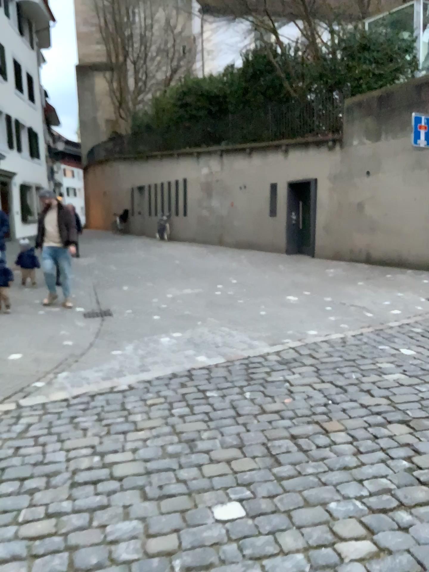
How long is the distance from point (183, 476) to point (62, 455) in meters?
0.74

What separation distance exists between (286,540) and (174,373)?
2.19m

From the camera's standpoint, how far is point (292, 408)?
317 centimetres

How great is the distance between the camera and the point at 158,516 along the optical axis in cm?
210

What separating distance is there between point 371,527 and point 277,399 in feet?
4.59

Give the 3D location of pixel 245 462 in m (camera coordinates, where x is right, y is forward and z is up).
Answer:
(0.17, 2.52, -0.96)

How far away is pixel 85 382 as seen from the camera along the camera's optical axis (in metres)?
3.84

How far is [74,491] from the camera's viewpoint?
7.60 ft

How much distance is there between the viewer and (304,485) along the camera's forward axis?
2.29 meters

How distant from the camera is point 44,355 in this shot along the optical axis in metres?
4.53

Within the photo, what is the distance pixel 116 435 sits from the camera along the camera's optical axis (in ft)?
9.49

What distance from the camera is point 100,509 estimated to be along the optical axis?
2170 millimetres

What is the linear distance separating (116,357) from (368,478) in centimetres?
268

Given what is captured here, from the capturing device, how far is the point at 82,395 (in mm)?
3578

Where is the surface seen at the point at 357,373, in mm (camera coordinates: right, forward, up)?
(1136, 3771, -738)

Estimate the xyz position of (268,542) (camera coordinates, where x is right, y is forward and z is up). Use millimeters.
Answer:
(216, 1892, -1043)
